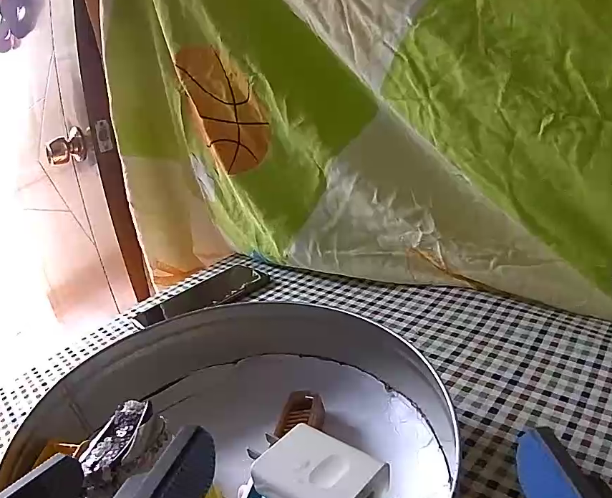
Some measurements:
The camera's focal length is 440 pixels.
**Question:** Give the 3D distance separating the spot at pixel (560, 357) and the spot at pixel (392, 32).
A) 1385 mm B) 302 mm C) 141 mm D) 646 mm
**Answer:** B) 302 mm

**Question:** From the camera's viewpoint, is the spot at pixel (459, 414) closer in than the spot at pixel (351, 483)?
A) Yes B) No
**Answer:** B) No

**Question:** Tell me if the spot at pixel (332, 264) is farther away than the spot at pixel (593, 99).
A) No B) Yes
**Answer:** B) Yes

**Question:** What's the distance from my viewpoint to the spot at pixel (392, 32)?
A) 716 mm B) 336 mm
**Answer:** B) 336 mm

**Question:** Say the depth of the spot at pixel (560, 357).
A) 299 mm B) 143 mm
**Answer:** A) 299 mm

**Question:** Estimate the real-world distance between the spot at pixel (459, 414) and the spot at pixel (332, 264).
A) 484 mm B) 240 mm C) 120 mm
**Answer:** B) 240 mm

